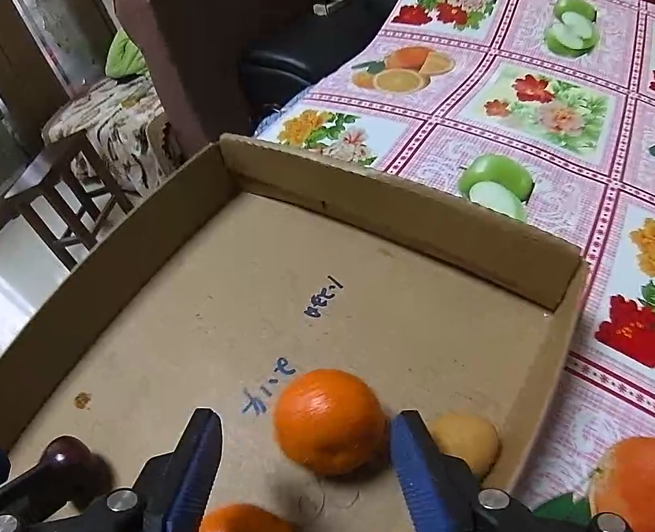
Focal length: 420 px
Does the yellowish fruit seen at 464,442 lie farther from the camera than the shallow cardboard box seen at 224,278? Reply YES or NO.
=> NO
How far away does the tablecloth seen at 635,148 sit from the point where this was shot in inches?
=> About 8.6 inches
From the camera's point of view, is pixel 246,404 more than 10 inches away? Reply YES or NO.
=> NO
